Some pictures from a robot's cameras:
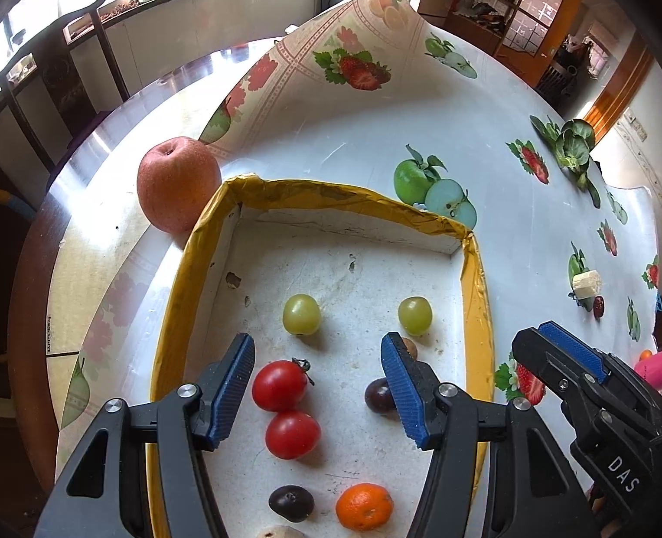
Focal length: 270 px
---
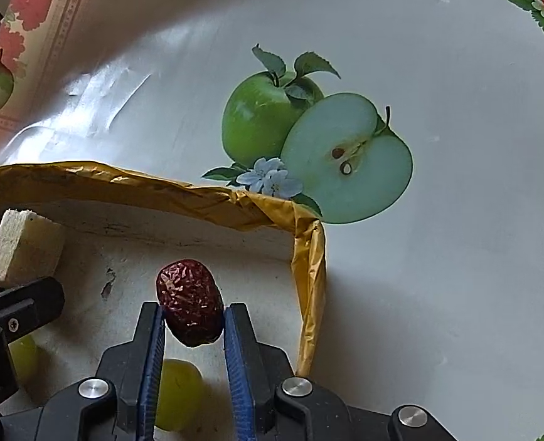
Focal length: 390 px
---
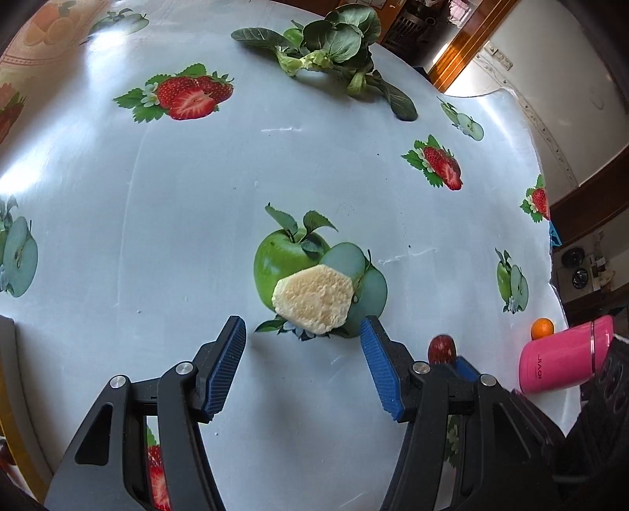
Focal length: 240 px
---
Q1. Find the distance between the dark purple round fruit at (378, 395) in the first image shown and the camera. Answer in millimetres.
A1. 144 millimeters.

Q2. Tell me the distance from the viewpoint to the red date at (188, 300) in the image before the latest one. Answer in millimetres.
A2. 120 millimeters.

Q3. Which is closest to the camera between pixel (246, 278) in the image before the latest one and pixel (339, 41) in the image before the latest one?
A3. Pixel (246, 278) in the image before the latest one.

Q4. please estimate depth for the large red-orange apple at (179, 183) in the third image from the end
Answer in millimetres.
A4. 149 millimeters.

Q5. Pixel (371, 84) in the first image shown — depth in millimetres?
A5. 245 millimeters.

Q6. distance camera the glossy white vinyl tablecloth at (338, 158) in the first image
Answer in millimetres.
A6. 227 millimeters.

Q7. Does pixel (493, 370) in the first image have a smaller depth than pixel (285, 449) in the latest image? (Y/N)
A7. N.

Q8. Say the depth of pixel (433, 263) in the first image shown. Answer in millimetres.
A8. 206 millimeters.

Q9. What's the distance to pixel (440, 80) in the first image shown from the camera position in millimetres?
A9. 260 millimeters.

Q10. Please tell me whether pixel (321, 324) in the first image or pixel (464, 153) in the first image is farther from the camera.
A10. Pixel (464, 153) in the first image.

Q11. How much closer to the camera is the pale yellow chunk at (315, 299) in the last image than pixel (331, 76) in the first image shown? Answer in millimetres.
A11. 128 millimeters.

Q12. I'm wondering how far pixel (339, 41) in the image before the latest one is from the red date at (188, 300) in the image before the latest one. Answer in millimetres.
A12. 142 millimeters.

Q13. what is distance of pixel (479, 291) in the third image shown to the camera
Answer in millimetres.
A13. 187 millimeters.

